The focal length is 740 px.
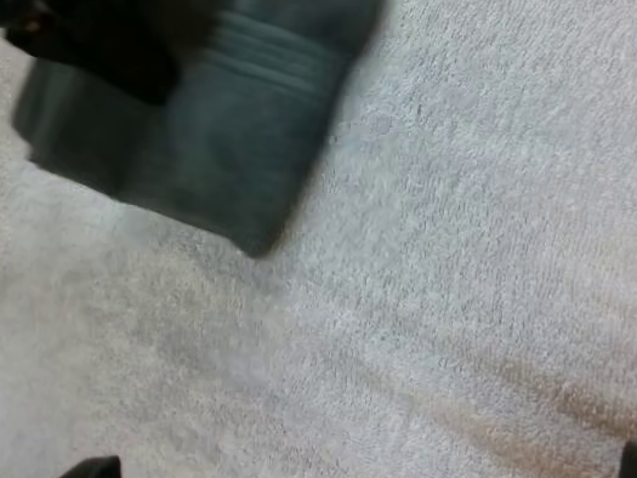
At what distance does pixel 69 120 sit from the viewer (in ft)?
1.24

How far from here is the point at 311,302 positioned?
0.35m

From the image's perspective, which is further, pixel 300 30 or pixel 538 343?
pixel 300 30

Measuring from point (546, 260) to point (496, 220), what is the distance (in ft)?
0.09

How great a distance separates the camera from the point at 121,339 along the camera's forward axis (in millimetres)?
406

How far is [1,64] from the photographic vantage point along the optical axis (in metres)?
0.49

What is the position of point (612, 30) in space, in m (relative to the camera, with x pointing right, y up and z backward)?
(0.120, 0.085, -0.305)

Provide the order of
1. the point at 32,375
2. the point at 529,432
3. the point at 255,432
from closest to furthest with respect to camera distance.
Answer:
the point at 529,432 < the point at 255,432 < the point at 32,375

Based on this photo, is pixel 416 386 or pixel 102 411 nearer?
pixel 416 386

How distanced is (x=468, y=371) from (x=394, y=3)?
176 mm

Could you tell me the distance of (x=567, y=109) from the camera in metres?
0.31

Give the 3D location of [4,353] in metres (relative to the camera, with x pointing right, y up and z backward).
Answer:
(-0.188, -0.069, -0.447)

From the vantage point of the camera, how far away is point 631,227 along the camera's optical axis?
290mm

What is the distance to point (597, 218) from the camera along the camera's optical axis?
297 mm

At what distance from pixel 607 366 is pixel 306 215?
15.3 cm

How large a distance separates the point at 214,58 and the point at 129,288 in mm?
132

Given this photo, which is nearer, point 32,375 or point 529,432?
point 529,432

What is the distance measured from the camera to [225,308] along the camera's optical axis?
0.38 metres

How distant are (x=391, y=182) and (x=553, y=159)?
0.240 feet

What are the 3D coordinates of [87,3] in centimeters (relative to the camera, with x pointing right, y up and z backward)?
(-9.9, 10.2, -32.7)

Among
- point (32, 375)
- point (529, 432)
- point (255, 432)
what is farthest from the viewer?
point (32, 375)

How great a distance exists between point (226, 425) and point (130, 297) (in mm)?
94

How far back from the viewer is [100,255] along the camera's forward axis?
0.42m
